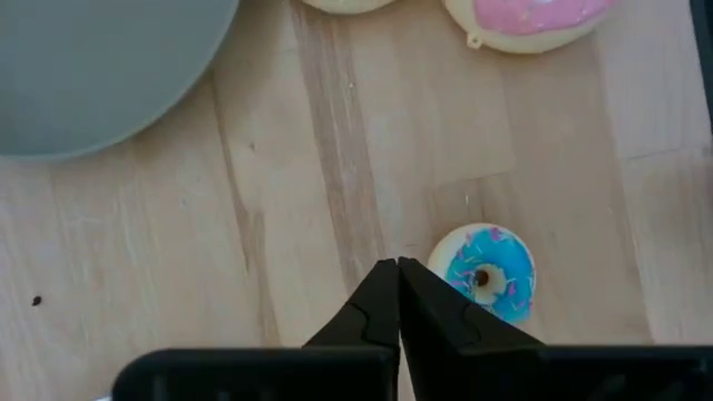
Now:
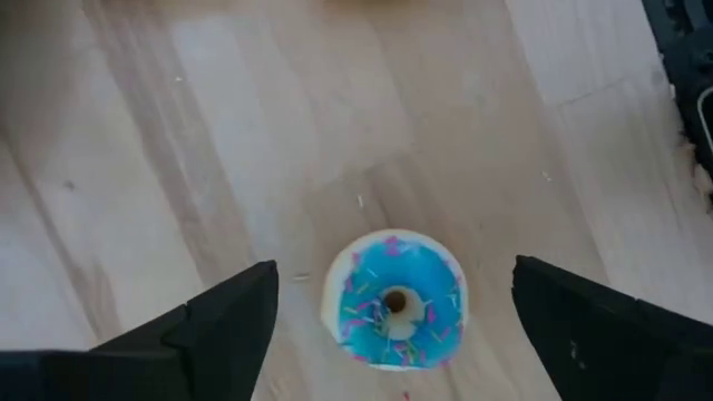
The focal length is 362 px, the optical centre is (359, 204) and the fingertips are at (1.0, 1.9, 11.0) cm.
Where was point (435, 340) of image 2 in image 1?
[512, 307]
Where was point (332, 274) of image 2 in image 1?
[441, 247]
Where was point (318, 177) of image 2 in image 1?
[438, 178]
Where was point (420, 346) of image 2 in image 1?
[499, 311]
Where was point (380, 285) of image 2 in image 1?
[481, 260]
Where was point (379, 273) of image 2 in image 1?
[483, 251]
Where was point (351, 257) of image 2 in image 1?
[465, 236]
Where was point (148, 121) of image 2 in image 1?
[321, 111]
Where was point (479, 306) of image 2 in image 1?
[540, 295]
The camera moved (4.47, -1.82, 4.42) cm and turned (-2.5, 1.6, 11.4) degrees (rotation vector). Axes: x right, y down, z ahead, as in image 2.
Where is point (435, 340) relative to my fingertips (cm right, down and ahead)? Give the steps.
Same point in image 1: (512, 307)
Lens distortion: small
Without the rotation = (512, 307) rotated by (2.5, -1.6, -11.4) degrees = (514, 259)
Parallax in y = 259 - 340 = -81 px
Pixels from centre = 259 - 204 = 55 px
Depth = (focal length * move down - pixels from centre * move ahead) / parallax = (362 * (-1.82) - 55 * 4.42) / (-81) = (-658.84 - 243.1) / (-81) = -901.94 / (-81) = 11.1 cm
Right of the camera = (x - centre x) * depth / focal length = (435 - 359) * 11.1 / 362 = 2.3 cm
Down from the camera = (y - centre y) * depth / focal length = (340 - 204) * 11.1 / 362 = 4.2 cm
Offset = (right, down, depth) - fingertips = (2.3, 4.2, 11.1) - (1.0, 1.9, 11.0) = (1.3, 2.3, 0.1) cm
Between the fingers? no
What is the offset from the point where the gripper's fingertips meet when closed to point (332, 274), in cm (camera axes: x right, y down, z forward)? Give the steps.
Same point in image 1: (441, 247)
Lens distortion: small
Without the rotation = (441, 247) rotated by (2.5, -1.6, -11.4) degrees = (435, 215)
Parallax in x = 435 - 332 = 103 px
Pixels from centre = 435 - 359 = 76 px
Depth = (focal length * move right - pixels from centre * move ahead) / parallax = (362 * 4.47 - 76 * 4.42) / 103 = (1618.14 - 335.92) / 103 = 1282.22 / 103 = 12.4 cm
Right of the camera = (x - centre x) * depth / focal length = (332 - 359) * 12.4 / 362 = -0.9 cm
Down from the camera = (y - centre y) * depth / focal length = (274 - 204) * 12.4 / 362 = 2.4 cm
Offset = (right, down, depth) - fingertips = (-0.9, 2.4, 12.4) - (1.0, 1.9, 11.0) = (-1.9, 0.5, 1.4) cm
Between the fingers? maybe
